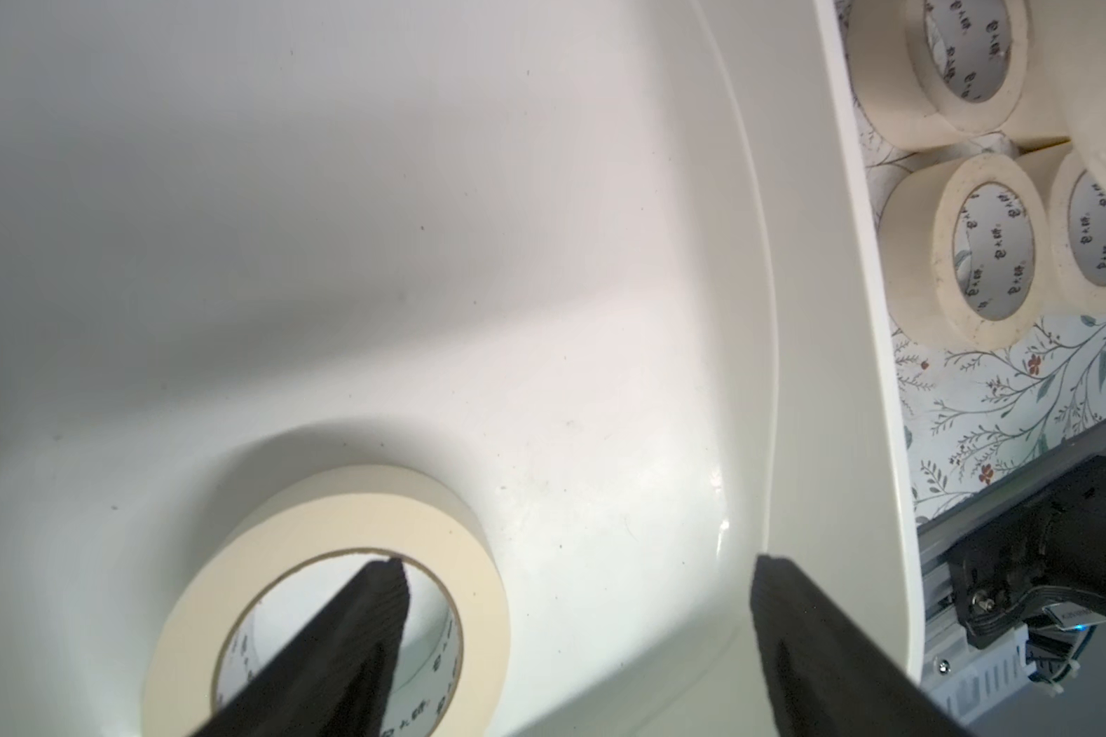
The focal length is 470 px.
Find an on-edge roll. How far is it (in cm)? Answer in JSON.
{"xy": [963, 227], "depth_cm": 30.2}
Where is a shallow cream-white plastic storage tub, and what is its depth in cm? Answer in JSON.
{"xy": [360, 181], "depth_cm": 19.8}
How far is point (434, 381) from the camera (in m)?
0.21
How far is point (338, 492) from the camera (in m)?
0.17
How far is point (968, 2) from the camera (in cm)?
29.2
